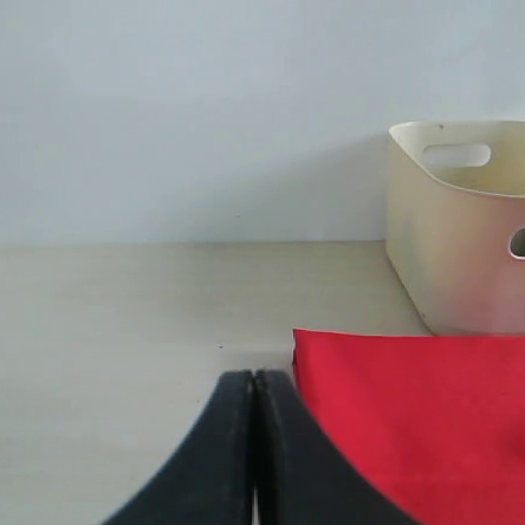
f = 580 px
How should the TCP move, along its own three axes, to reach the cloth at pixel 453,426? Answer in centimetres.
Move the gripper 13.7 centimetres right, 17.6 centimetres down and 23.3 centimetres forward.

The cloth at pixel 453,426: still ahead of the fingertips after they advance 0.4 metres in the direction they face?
No.

